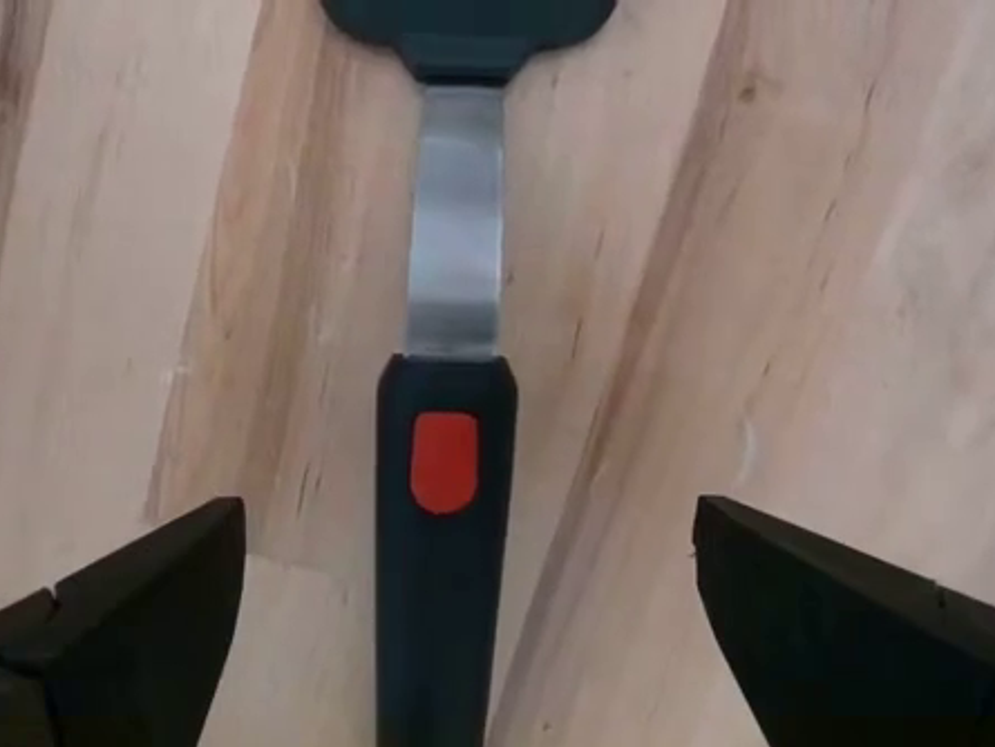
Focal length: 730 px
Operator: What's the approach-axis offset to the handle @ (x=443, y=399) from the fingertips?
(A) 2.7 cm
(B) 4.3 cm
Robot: A
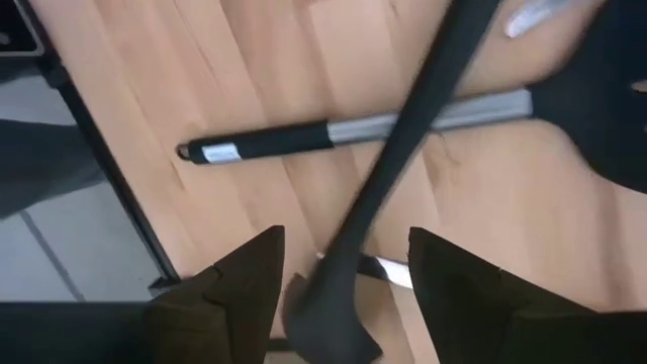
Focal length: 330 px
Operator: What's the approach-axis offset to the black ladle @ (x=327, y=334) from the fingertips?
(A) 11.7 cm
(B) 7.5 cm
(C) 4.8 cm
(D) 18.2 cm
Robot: B
